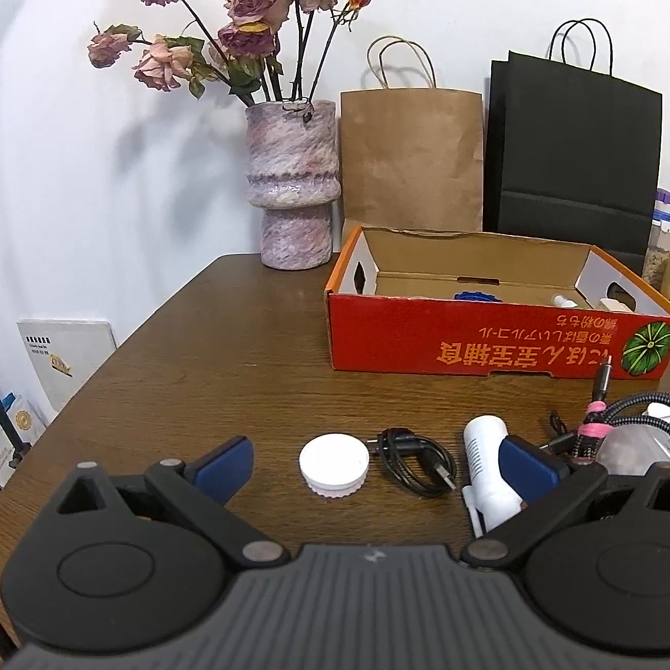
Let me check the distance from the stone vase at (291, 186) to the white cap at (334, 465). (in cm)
38.5 cm

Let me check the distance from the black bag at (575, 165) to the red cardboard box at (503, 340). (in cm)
32.9 cm

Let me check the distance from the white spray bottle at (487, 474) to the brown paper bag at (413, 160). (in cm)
44.8 cm

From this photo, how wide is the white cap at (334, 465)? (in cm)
4.1 cm

